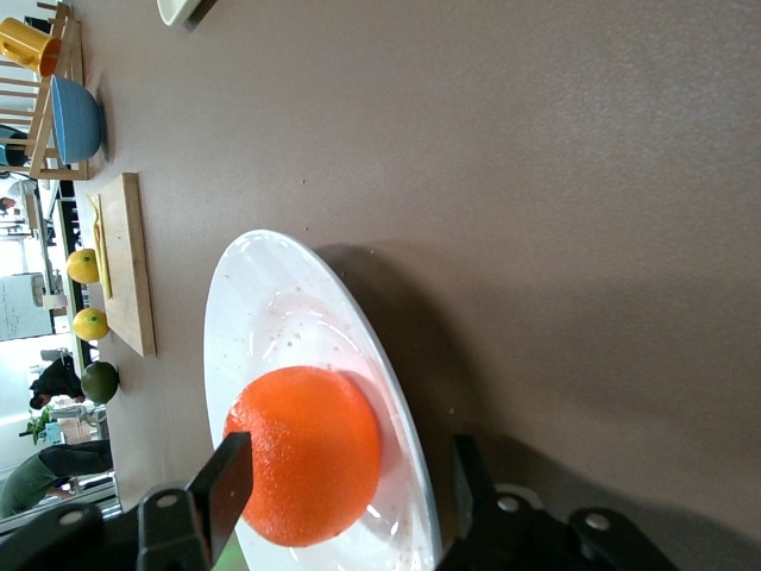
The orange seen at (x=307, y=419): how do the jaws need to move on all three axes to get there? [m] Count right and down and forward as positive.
(-0.019, -0.006, 0.017)
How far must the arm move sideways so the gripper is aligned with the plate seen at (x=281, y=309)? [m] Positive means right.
-0.045
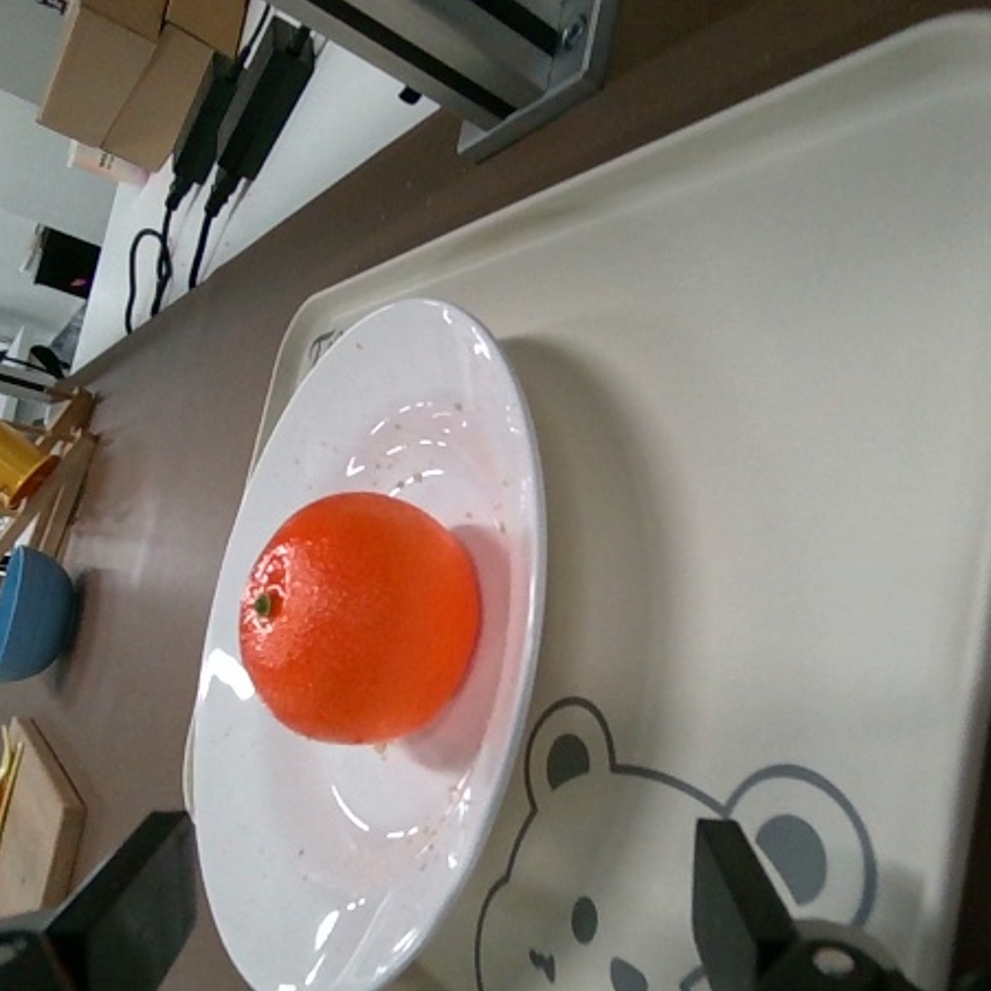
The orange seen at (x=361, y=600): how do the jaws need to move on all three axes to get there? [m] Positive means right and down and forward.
(-0.027, -0.033, 0.066)
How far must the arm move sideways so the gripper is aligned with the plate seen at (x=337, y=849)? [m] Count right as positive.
-0.047
